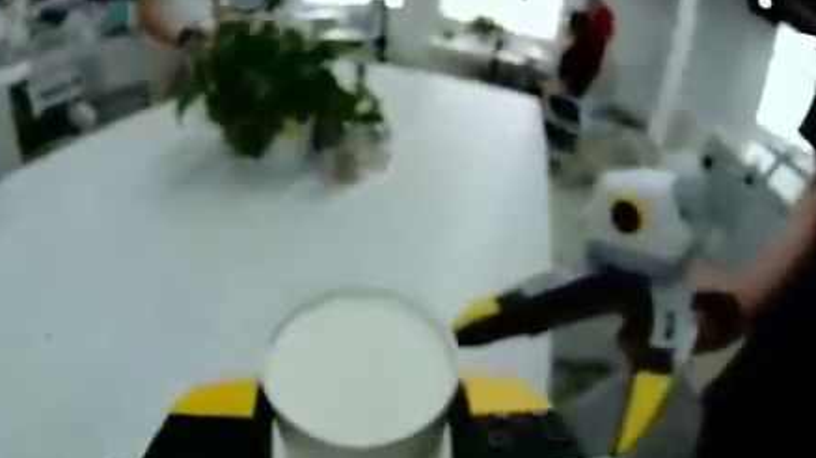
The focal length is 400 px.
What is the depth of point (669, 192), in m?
0.181
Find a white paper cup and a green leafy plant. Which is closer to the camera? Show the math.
White paper cup: pixel (360, 377), depth ≈ 9.2 cm
Green leafy plant: pixel (265, 77), depth ≈ 64.1 cm
Comparison: 9.2 < 64.1
Answer: white paper cup
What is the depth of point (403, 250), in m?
0.625
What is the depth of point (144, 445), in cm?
30.7
